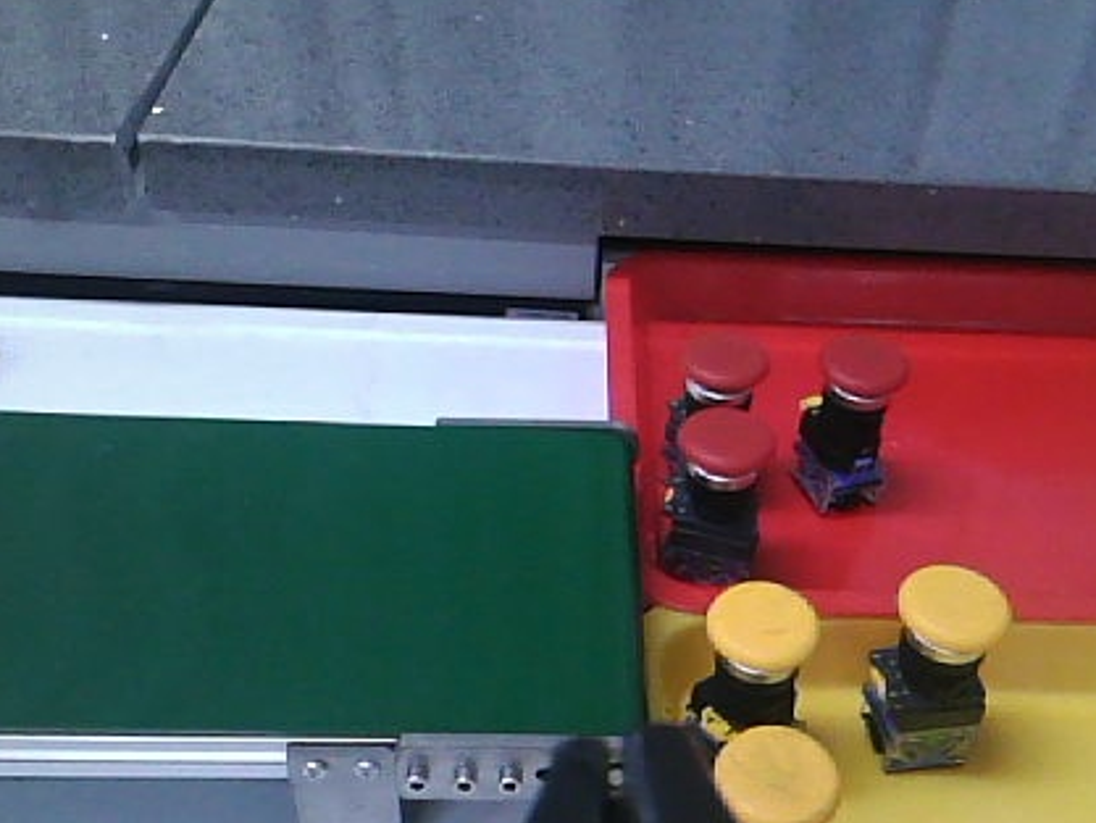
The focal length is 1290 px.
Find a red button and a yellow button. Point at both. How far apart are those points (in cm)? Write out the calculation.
Red button: at (724, 443), depth ≈ 49.5 cm
Yellow button: at (760, 627), depth ≈ 42.7 cm
Offset across the image ≈ 6.3 cm
Depth offset = 49.5 − 42.7 = 6.8 cm
Straight-line distance = √(offset across the image² + depth offset²) = √(6.3² + 6.8²) = 9.3 cm
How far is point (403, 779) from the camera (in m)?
0.399
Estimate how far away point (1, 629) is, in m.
0.415
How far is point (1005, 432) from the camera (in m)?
0.627
